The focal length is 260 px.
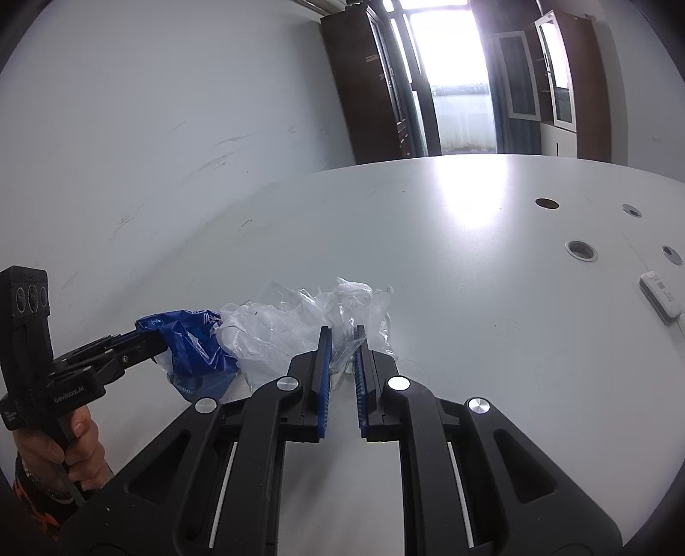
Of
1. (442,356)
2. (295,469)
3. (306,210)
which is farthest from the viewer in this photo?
(306,210)

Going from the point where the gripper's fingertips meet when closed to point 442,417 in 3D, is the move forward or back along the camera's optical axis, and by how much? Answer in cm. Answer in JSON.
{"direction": "back", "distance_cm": 6.1}

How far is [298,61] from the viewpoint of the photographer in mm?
1404

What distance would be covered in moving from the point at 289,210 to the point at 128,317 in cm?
55.7

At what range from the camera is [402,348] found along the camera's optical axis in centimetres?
27.7

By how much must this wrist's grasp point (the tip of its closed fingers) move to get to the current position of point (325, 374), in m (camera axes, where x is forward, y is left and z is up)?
(-0.040, 0.007, -0.001)

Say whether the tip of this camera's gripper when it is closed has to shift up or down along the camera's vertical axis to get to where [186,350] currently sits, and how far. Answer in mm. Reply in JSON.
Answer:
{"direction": "down", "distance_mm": 21}

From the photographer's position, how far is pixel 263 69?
1.105 m

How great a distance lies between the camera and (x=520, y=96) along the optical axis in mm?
1931

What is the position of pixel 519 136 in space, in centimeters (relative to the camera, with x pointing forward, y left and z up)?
(225.6, -208.5, 157.2)

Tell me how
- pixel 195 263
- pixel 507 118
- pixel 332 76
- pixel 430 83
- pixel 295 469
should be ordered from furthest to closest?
pixel 430 83 > pixel 507 118 > pixel 332 76 > pixel 195 263 > pixel 295 469

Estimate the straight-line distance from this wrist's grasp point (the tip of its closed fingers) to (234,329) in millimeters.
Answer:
67

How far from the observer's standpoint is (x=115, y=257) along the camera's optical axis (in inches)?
22.95

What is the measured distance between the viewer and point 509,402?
185 mm

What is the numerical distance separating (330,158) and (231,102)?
1.027m

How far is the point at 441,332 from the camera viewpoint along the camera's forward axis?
28.0cm

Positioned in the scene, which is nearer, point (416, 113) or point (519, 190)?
point (519, 190)

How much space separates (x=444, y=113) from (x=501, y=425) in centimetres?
363.4

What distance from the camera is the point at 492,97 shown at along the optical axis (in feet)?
7.239

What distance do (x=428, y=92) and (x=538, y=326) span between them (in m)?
3.340

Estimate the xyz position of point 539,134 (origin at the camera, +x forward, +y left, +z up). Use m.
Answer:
(2.032, -2.246, 1.537)

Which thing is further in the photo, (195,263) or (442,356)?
(195,263)

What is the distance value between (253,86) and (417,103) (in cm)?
241.3

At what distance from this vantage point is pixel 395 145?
2150 mm

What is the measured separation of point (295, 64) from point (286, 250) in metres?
1.604

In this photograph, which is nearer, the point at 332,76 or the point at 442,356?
the point at 442,356

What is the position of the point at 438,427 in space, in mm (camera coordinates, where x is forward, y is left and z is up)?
(61, -28, -44)
